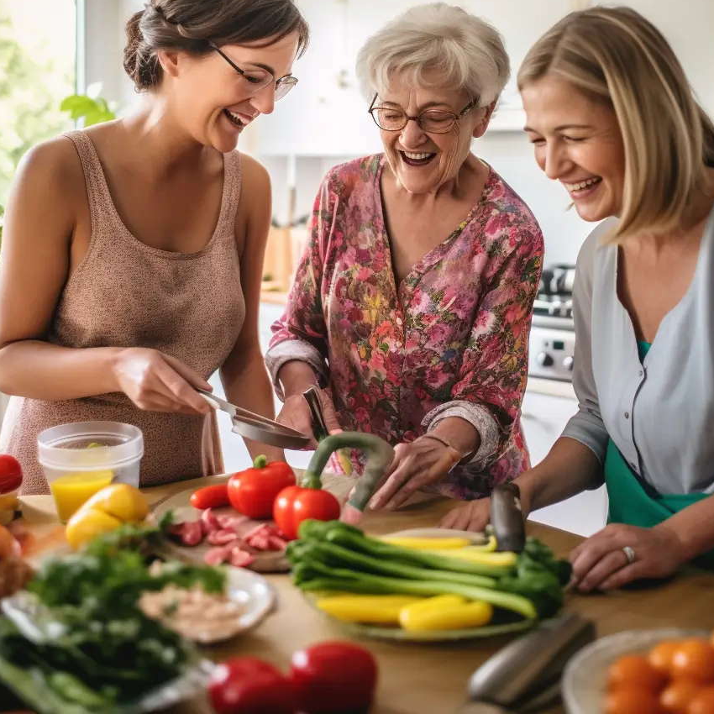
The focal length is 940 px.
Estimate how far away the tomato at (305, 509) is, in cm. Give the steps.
Endpoints: (272, 513), (340, 513)
True size ≈ 8.8 cm
Size in the image = 340 - 272 = 68 px
Distance = focal length · true size / size in the image = 940 · 8.8 / 68 = 121.6 cm
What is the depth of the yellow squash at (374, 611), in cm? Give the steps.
Endpoints: (314, 598), (417, 600)
True size ≈ 10.9 cm
Size in the image = √((417 - 314)² + (600 - 598)²) = 103 px
Distance = focal length · true size / size in the image = 940 · 10.9 / 103 = 99.5 cm
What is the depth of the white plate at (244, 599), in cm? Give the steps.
Endpoints: (239, 568), (212, 645)
True size ≈ 8.9 cm
Size in the image = √((239 - 212)² + (645 - 568)²) = 82 px
Distance = focal length · true size / size in the image = 940 · 8.9 / 82 = 102.0 cm
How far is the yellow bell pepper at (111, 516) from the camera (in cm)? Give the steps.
Endpoints: (65, 535), (147, 500)
True size ≈ 11.4 cm
Size in the image = √((147 - 65)² + (535 - 500)²) = 89 px
Distance = focal length · true size / size in the image = 940 · 11.4 / 89 = 120.4 cm
